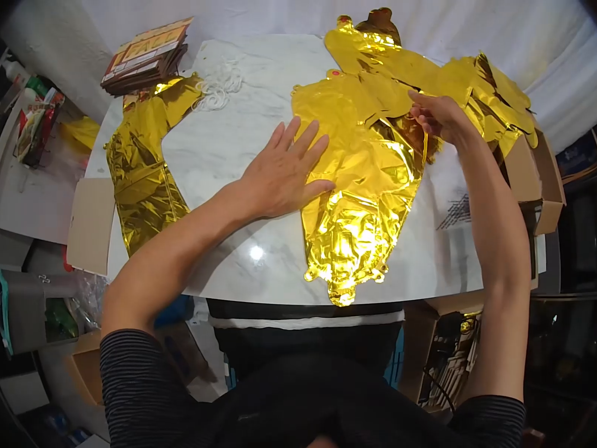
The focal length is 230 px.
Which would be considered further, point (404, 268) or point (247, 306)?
point (247, 306)

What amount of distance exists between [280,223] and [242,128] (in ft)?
0.60

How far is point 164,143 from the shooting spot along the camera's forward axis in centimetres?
36.3

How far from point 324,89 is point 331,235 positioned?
0.28 metres

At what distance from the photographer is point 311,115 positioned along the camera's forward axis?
38.0cm

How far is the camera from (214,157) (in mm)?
361

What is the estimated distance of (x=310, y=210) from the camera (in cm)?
34.9

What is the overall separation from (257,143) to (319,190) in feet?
0.44

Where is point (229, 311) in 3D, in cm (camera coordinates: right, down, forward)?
(-14.9, 19.1, 45.6)

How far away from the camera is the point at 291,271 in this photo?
32.9 centimetres

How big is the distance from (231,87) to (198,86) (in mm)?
72

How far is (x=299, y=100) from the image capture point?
38.0 centimetres

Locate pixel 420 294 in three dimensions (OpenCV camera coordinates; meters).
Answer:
(0.201, 0.120, 0.331)

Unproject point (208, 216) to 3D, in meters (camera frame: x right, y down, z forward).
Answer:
(-0.110, -0.009, 0.266)

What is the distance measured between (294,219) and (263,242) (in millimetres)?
58

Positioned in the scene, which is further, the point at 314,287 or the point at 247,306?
the point at 247,306

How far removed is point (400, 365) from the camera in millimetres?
575

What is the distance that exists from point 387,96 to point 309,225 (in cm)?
30.5

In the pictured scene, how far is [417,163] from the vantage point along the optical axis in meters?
0.36

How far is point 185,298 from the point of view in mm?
802
